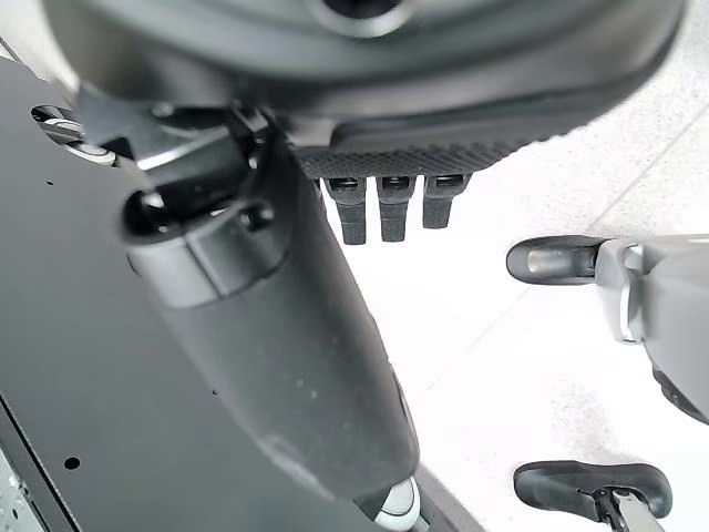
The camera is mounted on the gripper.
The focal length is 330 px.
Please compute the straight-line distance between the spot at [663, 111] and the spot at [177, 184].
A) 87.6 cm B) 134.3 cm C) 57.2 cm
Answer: C) 57.2 cm
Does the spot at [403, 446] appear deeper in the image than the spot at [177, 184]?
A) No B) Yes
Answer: B) Yes
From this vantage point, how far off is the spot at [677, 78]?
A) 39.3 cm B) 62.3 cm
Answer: A) 39.3 cm
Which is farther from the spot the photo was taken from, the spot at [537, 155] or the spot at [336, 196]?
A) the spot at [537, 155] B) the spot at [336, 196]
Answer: A) the spot at [537, 155]
